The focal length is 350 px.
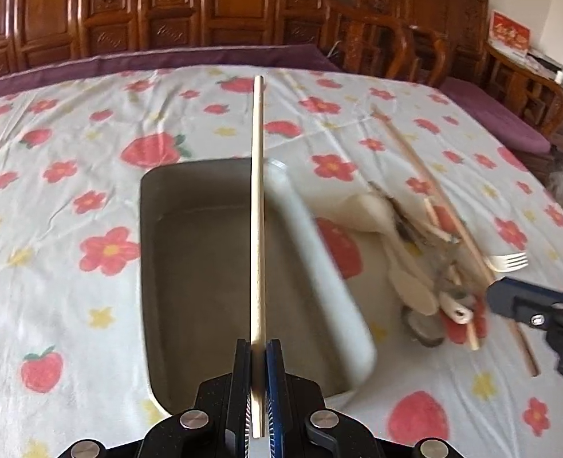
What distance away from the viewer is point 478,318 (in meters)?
0.275

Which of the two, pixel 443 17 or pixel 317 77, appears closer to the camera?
pixel 317 77

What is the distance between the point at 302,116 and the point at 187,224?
0.913ft

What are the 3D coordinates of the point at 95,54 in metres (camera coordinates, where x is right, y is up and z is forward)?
(-0.648, 0.648, 1.032)

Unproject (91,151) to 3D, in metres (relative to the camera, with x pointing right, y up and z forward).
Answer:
(-0.227, 0.100, 0.378)

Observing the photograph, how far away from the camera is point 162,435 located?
0.195ft

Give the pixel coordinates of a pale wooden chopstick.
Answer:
[258, 217]

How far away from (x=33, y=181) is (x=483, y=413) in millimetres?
490

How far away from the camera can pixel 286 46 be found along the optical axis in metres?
1.176

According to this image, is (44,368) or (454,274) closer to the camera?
(44,368)

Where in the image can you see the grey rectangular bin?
[202, 286]

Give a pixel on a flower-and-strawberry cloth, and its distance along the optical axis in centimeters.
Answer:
(2, 274), 23.4 centimeters

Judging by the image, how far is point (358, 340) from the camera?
0.642ft

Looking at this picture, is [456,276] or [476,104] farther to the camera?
[476,104]

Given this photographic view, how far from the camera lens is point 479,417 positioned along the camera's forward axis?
0.207 metres

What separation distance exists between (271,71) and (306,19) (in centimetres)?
71.7

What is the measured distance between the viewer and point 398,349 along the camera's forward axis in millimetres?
244

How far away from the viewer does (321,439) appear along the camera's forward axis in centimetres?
6.4

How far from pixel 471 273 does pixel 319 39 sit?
117.5 cm

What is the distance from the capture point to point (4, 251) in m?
0.252
